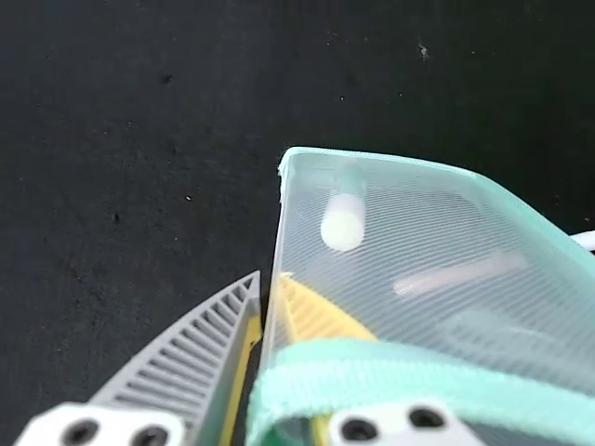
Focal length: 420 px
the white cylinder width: 22 millimeters
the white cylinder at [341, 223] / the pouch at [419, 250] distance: 39 millimeters
